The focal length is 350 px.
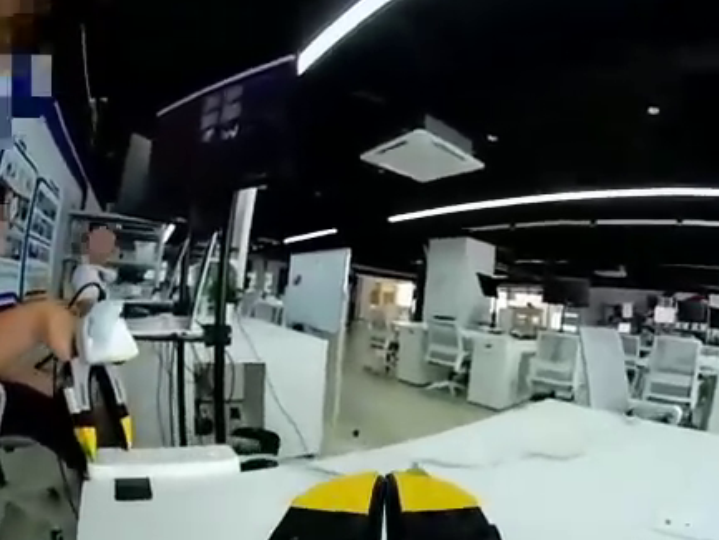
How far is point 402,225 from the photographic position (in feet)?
16.626

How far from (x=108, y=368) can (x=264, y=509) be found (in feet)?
0.948

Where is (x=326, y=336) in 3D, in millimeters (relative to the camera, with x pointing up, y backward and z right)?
(-475, -2482, -242)

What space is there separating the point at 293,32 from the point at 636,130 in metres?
2.909

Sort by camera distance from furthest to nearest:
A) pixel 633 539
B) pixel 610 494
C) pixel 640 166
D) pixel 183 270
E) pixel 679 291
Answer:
pixel 679 291 → pixel 640 166 → pixel 183 270 → pixel 610 494 → pixel 633 539

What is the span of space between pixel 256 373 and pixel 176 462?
5.089 ft

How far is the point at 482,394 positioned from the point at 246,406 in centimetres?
252.4

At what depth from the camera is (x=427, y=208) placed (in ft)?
15.823

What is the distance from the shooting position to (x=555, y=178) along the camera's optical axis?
3584mm

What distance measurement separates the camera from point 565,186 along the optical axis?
3.683 m

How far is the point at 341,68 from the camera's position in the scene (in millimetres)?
2468

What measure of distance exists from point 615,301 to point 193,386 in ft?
17.195

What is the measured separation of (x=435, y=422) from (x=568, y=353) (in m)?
1.508

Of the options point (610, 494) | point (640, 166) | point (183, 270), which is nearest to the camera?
point (610, 494)

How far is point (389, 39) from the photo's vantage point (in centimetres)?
206.8

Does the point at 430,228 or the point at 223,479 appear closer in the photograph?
the point at 223,479

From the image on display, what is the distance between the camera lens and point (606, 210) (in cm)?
395.0

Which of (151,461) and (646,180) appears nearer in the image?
(151,461)

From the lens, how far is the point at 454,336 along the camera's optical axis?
3.787 m

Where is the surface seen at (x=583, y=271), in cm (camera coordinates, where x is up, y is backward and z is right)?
(6.8, -438.8, 327.1)

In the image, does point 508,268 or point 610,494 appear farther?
point 508,268

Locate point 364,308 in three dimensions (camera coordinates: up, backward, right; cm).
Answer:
(-56.1, -513.0, 7.2)

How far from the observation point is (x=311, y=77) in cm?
259.4
